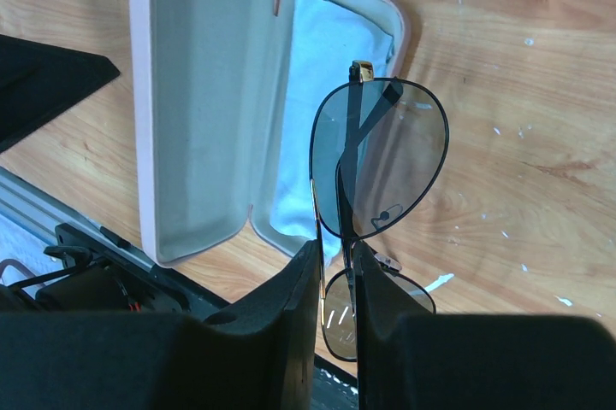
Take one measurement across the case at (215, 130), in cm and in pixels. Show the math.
Physical span ≈ 7.8 cm
Edges: (136, 134), (281, 127)
Span in the image = √((281 − 136)² + (134 − 127)²) = 145 px
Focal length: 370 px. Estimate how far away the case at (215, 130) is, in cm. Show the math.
Distance from the camera = focal length × physical span / span in the image = 370 × 7.8 / 145 = 19.9 cm
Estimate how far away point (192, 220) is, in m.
0.224
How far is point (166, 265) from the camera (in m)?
0.208
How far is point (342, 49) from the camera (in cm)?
18.7
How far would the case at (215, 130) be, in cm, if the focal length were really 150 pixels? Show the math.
Distance from the camera = focal length × physical span / span in the image = 150 × 7.8 / 145 = 8.1 cm
